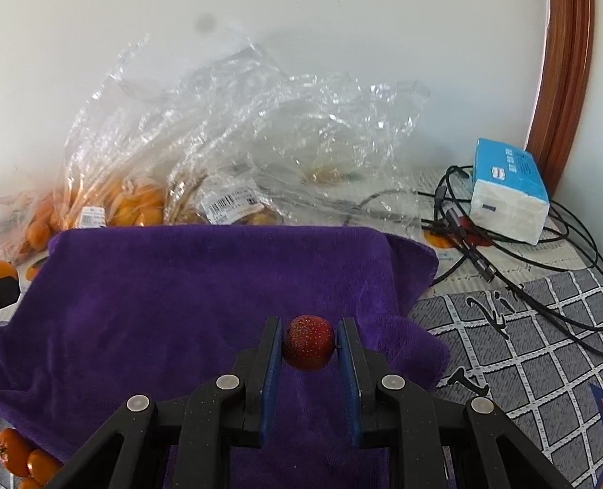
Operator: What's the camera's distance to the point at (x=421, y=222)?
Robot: Around 27.8 cm.
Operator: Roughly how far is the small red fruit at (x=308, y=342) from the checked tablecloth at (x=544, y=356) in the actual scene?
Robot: 20.5 cm or so.
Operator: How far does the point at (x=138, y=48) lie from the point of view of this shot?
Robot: 18.9 cm or so.
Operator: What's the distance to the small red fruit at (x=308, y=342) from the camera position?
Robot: That's 10.7 cm.
